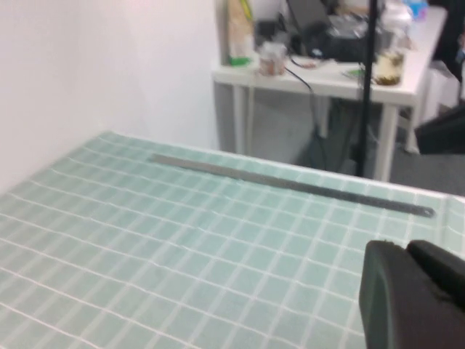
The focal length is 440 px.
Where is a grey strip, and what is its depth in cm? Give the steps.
Position in the image: (241, 174)
Opposite edges: (152, 157), (434, 213)
Span in pixels = sqrt((434 - 152)^2 + (213 - 157)^2) = 288 px
Physical span ≈ 52.4 cm
Distance from the camera = focal length * physical span / span in pixels = 440 * 52.4 / 288 = 80.1 cm
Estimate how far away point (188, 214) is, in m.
0.718
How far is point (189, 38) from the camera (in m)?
1.253
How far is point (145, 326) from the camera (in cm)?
52.9
